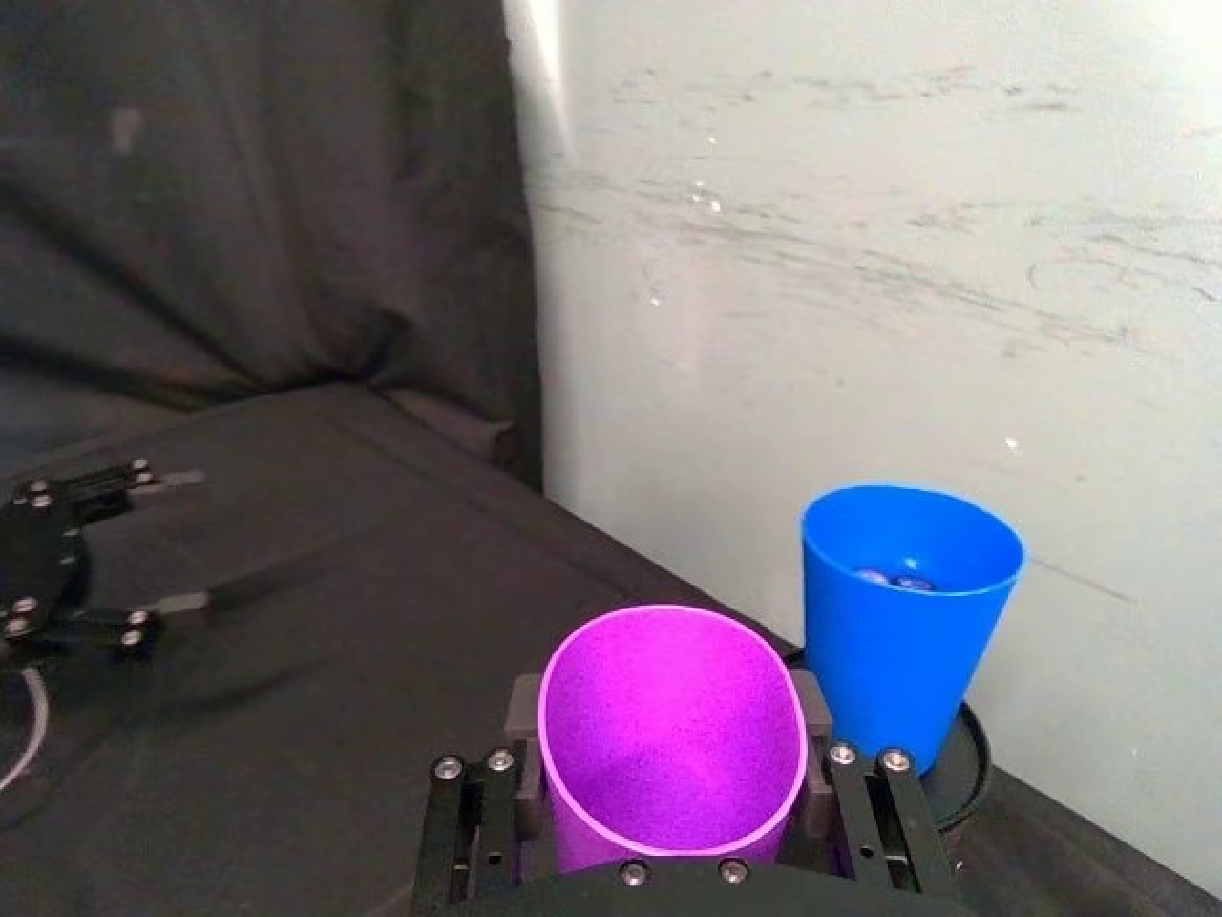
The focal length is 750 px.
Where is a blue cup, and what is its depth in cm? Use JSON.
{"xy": [892, 650], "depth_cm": 20.7}
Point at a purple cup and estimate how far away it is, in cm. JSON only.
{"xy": [673, 726], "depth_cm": 17.0}
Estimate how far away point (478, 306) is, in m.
0.80
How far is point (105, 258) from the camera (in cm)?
64.8
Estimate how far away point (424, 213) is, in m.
0.72
